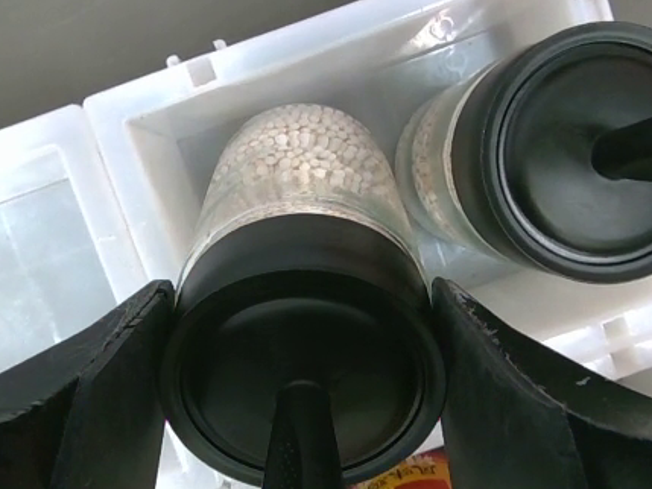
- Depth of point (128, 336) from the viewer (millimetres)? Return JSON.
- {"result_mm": 106}
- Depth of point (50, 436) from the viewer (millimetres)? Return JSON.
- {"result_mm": 74}
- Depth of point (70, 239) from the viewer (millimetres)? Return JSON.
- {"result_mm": 241}
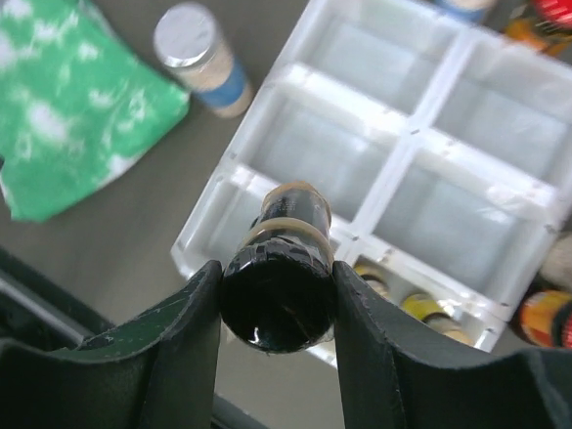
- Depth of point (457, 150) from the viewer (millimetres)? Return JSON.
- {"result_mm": 370}
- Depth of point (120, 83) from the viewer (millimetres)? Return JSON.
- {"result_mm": 480}
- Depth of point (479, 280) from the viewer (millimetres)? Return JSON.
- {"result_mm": 430}
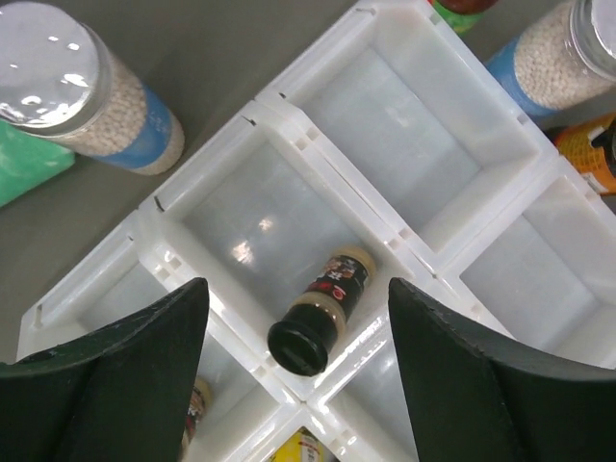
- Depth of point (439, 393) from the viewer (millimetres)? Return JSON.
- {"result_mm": 94}
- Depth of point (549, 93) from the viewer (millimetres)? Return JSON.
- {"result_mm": 235}
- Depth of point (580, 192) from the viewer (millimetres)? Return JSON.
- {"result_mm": 258}
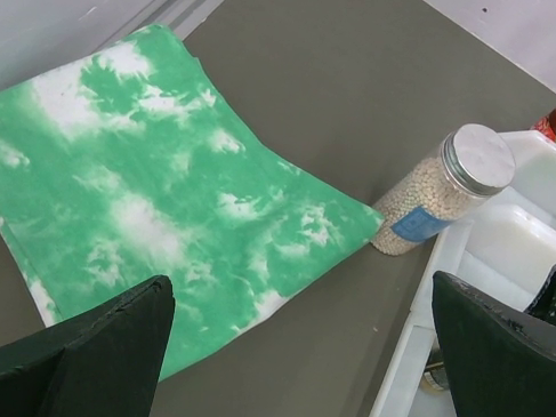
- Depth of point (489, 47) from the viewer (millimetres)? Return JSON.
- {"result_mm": 643}
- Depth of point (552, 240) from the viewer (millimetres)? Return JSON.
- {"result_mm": 406}
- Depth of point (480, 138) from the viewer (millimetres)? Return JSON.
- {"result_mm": 334}
